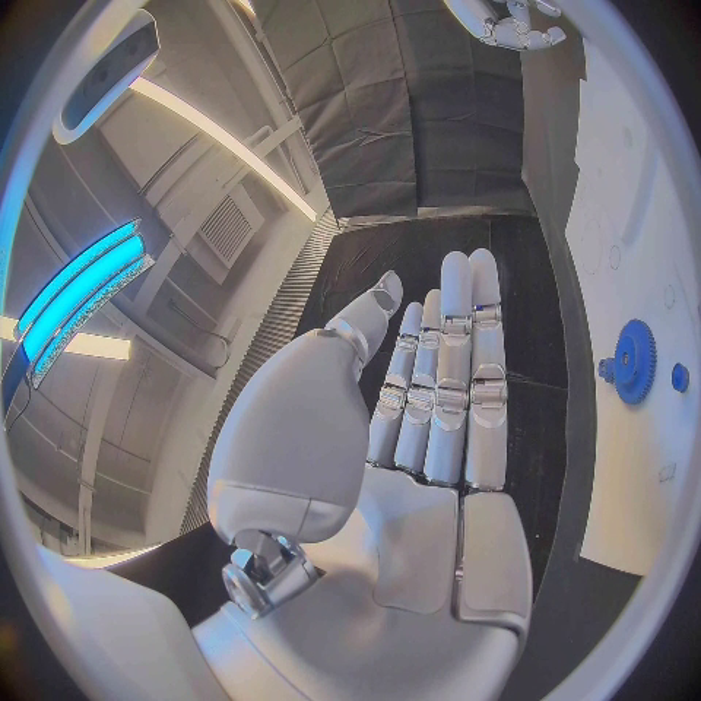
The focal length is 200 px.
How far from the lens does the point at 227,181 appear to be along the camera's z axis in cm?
128.1

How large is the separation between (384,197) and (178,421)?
7.478ft

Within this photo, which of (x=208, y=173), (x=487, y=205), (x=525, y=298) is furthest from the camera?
(x=208, y=173)

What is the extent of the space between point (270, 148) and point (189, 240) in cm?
130.2

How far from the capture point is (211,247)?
1379 millimetres

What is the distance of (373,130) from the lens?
2.798 ft

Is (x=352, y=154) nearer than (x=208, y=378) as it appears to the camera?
Yes

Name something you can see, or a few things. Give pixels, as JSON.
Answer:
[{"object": "gear", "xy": [634, 358]}]

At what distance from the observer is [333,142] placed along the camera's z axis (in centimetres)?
97.8

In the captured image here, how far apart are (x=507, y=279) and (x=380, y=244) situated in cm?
75.7

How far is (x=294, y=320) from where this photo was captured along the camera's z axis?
47.76 inches

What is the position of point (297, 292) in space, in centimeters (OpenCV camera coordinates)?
(-39.4, -33.6, 132.3)

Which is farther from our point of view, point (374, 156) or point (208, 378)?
point (208, 378)

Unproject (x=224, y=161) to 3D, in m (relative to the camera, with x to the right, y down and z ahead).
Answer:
(-1.169, -1.386, 1.237)

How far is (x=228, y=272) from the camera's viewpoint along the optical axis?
1610 mm

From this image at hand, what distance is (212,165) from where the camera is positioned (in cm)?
117.6

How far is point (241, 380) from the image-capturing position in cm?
121.3

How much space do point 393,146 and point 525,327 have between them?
102.1cm
